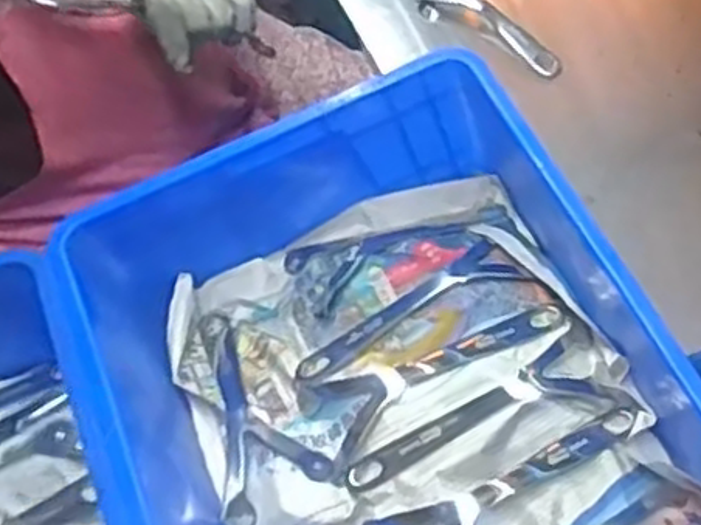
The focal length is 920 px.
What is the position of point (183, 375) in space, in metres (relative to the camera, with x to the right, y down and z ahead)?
(-0.123, 0.092, 0.807)

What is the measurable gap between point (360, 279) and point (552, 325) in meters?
0.167

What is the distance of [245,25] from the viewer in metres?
0.835

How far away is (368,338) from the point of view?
771 mm

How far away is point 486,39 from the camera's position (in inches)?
42.06

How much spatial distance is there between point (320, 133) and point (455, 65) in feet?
0.393

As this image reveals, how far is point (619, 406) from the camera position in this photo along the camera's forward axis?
0.686 meters

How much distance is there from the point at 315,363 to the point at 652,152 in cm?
39.8

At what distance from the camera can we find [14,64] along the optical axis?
84.1cm

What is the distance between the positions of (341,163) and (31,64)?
0.250 meters

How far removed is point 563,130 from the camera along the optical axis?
0.943 m

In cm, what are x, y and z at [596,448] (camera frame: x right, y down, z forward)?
(18.4, 14.1, 67.2)

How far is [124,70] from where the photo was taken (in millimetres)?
898

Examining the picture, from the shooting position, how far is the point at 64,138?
900 millimetres

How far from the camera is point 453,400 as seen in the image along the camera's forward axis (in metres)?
0.719

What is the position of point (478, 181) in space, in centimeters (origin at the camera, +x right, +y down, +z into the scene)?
(12.0, -7.5, 85.5)

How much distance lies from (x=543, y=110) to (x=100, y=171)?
424 millimetres
